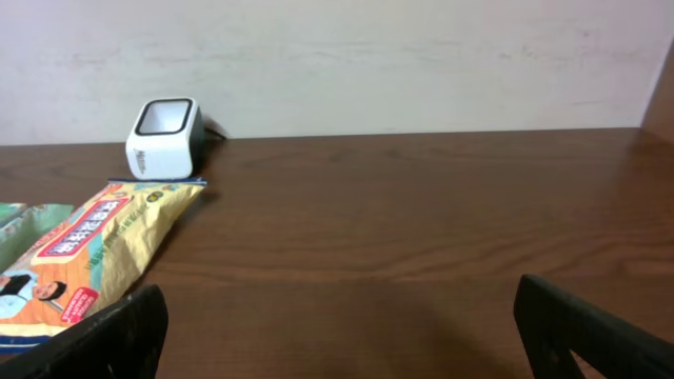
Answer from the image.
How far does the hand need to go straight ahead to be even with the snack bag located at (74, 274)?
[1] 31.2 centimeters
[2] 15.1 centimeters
[2]

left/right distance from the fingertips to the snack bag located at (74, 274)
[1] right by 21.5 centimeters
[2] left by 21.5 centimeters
[2]

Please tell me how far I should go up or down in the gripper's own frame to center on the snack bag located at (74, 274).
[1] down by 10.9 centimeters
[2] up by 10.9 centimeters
[1]

